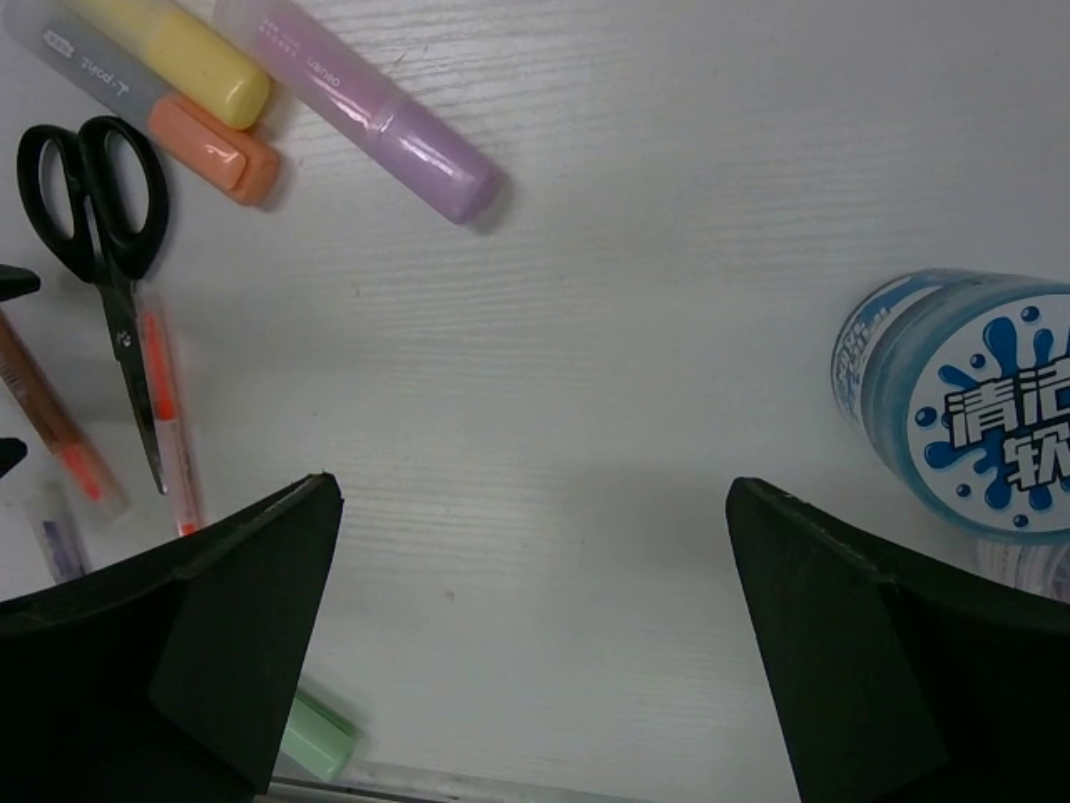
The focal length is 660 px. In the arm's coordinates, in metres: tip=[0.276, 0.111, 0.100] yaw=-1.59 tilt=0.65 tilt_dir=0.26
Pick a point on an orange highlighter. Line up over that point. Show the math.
Orange highlighter: at (209, 148)
Where the gripper would land: (588, 393)
Offset right in the image: about -0.136 m
Offset up in the image: about 0.089 m
Image right, in the arm's axes = (cos(yaw), sin(yaw)) = (cos(-1.59), sin(-1.59)) = (-0.019, -1.000)
Image up, in the arm's axes = (-sin(yaw), cos(yaw)) = (1.000, -0.019)
Move = offset right * image right + offset up * image up = -0.136 * (-0.019, -1.000) + 0.089 * (1.000, -0.019) = (0.092, 0.134) m
Goal = tip + move = (0.276, 0.111) + (0.092, 0.134) = (0.368, 0.245) m
Length of the move = sqrt(0.092^2 + 0.134^2) = 0.163 m
Lined up before the move (within 0.02 m)? 0.163 >= 0.02, so no
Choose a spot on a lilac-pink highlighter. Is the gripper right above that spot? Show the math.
Lilac-pink highlighter: at (368, 109)
Where the gripper would land: (588, 393)
Offset right in the image: about -0.073 m
Offset up in the image: about 0.099 m
Image right, in the arm's axes = (cos(yaw), sin(yaw)) = (cos(-1.59), sin(-1.59)) = (-0.019, -1.000)
Image up, in the arm's axes = (-sin(yaw), cos(yaw)) = (1.000, -0.019)
Move = offset right * image right + offset up * image up = -0.073 * (-0.019, -1.000) + 0.099 * (1.000, -0.019) = (0.100, 0.071) m
Goal = tip + move = (0.276, 0.111) + (0.100, 0.071) = (0.376, 0.182) m
Length of the move = sqrt(0.100^2 + 0.071^2) = 0.123 m
Lined up (within 0.02 m)? 0.123 >= 0.02, so no
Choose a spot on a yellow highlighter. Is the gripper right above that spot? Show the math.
Yellow highlighter: at (176, 59)
Where the gripper would land: (588, 393)
Offset right in the image: about -0.144 m
Offset up in the image: about 0.119 m
Image right, in the arm's axes = (cos(yaw), sin(yaw)) = (cos(-1.59), sin(-1.59)) = (-0.019, -1.000)
Image up, in the arm's axes = (-sin(yaw), cos(yaw)) = (1.000, -0.019)
Move = offset right * image right + offset up * image up = -0.144 * (-0.019, -1.000) + 0.119 * (1.000, -0.019) = (0.122, 0.142) m
Goal = tip + move = (0.276, 0.111) + (0.122, 0.142) = (0.398, 0.253) m
Length of the move = sqrt(0.122^2 + 0.142^2) = 0.187 m
Lined up (within 0.02 m)? 0.187 >= 0.02, so no
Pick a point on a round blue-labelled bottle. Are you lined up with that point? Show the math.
Round blue-labelled bottle: at (962, 410)
Where the gripper would land: (588, 393)
Offset right in the image: about 0.099 m
Offset up in the image: about 0.015 m, ignoring height (the point only appears below the landing spot because of the viewpoint)
Image right, in the arm's axes = (cos(yaw), sin(yaw)) = (cos(-1.59), sin(-1.59)) = (-0.019, -1.000)
Image up, in the arm's axes = (-sin(yaw), cos(yaw)) = (1.000, -0.019)
Move = offset right * image right + offset up * image up = 0.099 * (-0.019, -1.000) + 0.015 * (1.000, -0.019) = (0.013, -0.099) m
Goal = tip + move = (0.276, 0.111) + (0.013, -0.099) = (0.289, 0.012) m
Length of the move = sqrt(0.013^2 + (-0.099)^2) = 0.100 m
Lined up (within 0.02 m)? 0.100 >= 0.02, so no
